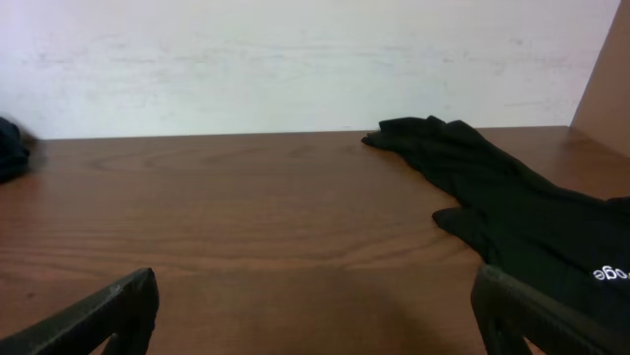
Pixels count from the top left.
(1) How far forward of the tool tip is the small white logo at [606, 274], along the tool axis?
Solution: 6.6 in forward.
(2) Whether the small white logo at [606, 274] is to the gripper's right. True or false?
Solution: True.
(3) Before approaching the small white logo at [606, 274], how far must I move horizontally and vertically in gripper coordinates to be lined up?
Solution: 11.1 in right; 5.5 in down.
